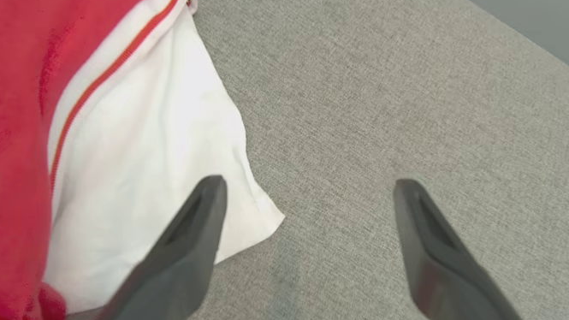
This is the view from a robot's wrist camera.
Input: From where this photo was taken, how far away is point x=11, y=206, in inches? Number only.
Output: 5.8
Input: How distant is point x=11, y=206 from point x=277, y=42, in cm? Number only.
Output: 14.8
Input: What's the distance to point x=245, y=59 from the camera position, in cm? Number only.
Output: 22.3
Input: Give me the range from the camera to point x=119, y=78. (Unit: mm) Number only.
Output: 194
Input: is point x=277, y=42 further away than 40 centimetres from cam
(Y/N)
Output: N
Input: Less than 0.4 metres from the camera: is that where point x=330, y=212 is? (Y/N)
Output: Y
